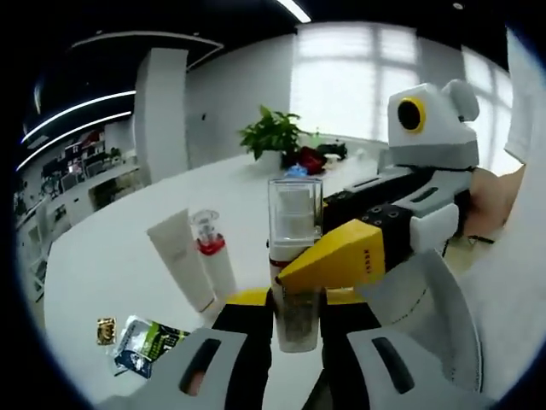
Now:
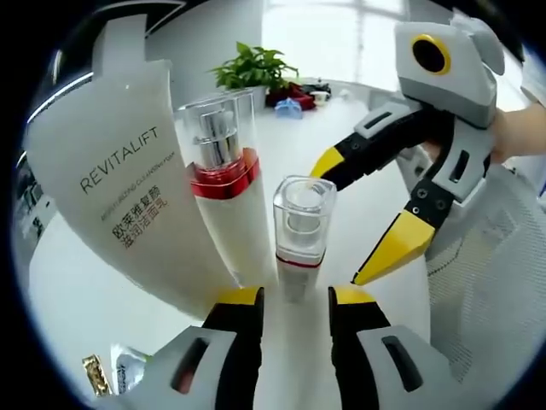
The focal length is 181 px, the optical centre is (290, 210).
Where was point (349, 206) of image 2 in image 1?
hidden
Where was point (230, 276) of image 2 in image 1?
[209, 285]
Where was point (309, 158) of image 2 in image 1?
hidden
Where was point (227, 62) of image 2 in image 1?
[250, 125]
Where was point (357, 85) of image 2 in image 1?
[374, 143]
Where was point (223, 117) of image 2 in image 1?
[208, 225]
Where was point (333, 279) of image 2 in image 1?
hidden
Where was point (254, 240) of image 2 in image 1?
[222, 272]
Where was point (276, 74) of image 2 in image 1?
[291, 139]
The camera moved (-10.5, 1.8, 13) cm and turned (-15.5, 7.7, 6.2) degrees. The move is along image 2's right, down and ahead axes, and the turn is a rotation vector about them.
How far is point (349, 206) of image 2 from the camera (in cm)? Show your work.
Same point in image 1: hidden, so can't triangulate
Depth ≈ 26.1 cm
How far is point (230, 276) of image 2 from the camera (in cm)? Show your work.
Same point in image 1: (209, 285)
Lens distortion: too large to triangulate
Depth ≈ 11.0 cm
